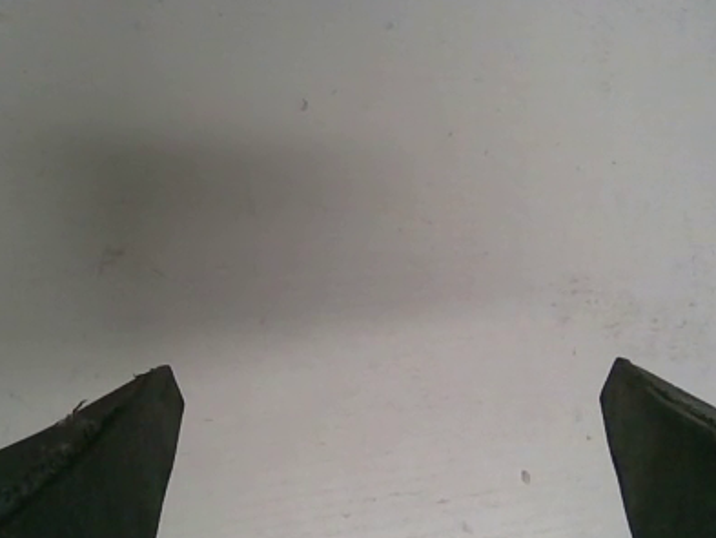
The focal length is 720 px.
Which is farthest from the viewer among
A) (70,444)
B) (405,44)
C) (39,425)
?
(405,44)

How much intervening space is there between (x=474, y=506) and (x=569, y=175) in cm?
13.2

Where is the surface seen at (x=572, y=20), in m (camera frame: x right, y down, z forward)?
(0.086, -0.099, 0.288)

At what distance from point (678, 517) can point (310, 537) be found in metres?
0.16

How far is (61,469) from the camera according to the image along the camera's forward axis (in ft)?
0.29

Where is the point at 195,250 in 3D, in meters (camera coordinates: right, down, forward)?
(-0.054, -0.006, 0.237)

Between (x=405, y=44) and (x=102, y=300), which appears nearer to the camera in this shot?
(x=102, y=300)

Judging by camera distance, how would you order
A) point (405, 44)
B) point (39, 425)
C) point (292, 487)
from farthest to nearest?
point (405, 44) > point (292, 487) > point (39, 425)

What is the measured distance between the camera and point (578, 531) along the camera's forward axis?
0.902 ft

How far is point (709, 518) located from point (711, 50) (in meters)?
0.27

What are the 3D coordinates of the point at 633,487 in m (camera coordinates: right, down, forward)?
(0.047, 0.038, 0.123)

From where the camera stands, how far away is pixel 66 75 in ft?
0.75

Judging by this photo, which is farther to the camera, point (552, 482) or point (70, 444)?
point (552, 482)

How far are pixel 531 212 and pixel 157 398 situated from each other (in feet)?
0.62

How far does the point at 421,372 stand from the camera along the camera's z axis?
259mm

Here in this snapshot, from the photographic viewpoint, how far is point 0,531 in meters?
0.07

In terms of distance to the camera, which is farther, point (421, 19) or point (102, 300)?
point (421, 19)

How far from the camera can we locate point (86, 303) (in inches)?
8.89

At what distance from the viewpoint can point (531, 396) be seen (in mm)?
272

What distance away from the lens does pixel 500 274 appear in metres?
0.27

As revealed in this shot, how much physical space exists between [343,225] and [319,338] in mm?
41

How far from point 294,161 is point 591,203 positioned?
0.12 m

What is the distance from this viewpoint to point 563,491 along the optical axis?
274 mm
